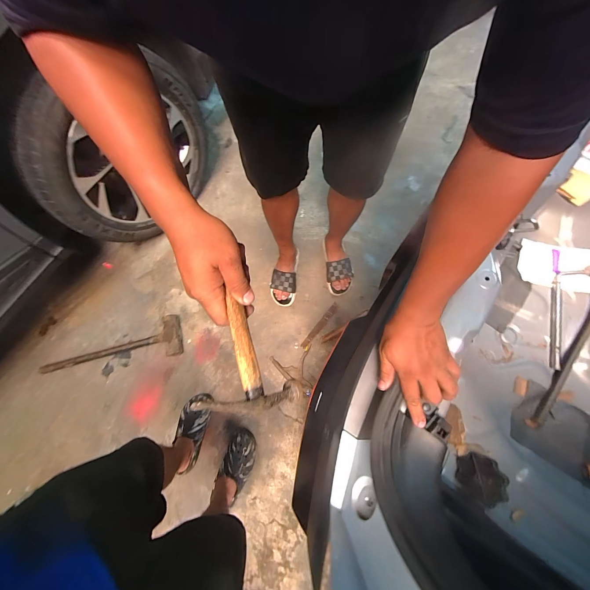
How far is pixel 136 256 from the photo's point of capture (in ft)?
4.024

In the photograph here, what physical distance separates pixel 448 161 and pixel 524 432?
1.188 meters

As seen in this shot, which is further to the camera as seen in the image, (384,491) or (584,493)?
(584,493)

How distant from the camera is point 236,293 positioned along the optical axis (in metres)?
0.316

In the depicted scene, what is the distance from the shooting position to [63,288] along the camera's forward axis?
117.3cm

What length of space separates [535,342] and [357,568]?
0.643m

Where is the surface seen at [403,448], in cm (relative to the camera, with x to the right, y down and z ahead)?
(17.1, 24.1, 41.8)

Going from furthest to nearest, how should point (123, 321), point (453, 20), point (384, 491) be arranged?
point (123, 321), point (384, 491), point (453, 20)

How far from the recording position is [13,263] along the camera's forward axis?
0.794 metres

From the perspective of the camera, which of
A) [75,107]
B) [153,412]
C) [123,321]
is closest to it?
[75,107]

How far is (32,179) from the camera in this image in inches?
30.00

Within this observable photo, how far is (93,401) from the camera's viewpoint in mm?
1072

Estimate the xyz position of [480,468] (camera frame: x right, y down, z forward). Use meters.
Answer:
(0.348, 0.326, 0.498)

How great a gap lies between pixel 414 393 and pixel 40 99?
1.083 metres

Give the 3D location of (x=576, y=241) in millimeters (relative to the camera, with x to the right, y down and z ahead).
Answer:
(733, -139, 692)

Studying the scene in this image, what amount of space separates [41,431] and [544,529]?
154.1 centimetres

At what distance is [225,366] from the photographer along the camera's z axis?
109.5 cm

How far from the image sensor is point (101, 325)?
45.47 inches

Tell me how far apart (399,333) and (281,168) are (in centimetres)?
51.3

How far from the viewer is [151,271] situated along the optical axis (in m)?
1.219

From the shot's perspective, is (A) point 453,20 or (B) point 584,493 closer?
(A) point 453,20

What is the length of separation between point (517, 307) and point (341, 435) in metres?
0.554

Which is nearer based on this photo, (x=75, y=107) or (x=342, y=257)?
(x=75, y=107)
